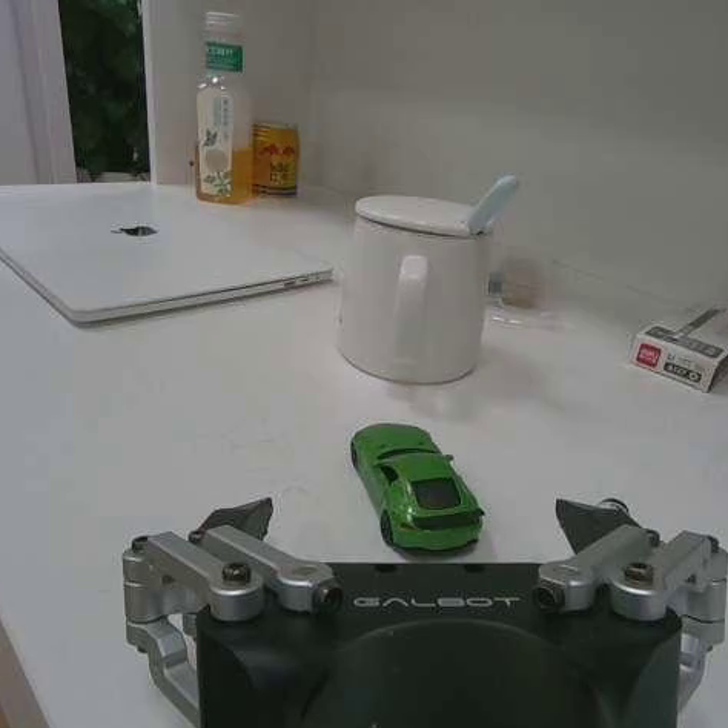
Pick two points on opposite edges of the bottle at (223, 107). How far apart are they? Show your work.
Physical span: about 6.0 cm
Edges: (197, 107), (251, 107)
Span in pixels = 251 - 197 = 54 px
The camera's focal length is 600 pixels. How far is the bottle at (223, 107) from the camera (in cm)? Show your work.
Depth = focal length * physical span / span in pixels = 600 * 6.0 / 54 = 66.7 cm
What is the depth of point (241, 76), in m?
0.684
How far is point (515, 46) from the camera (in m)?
0.628
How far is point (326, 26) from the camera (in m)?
0.822
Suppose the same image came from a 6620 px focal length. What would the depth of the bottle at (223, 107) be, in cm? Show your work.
Depth = focal length * physical span / span in pixels = 6620 * 6.0 / 54 = 735.6 cm
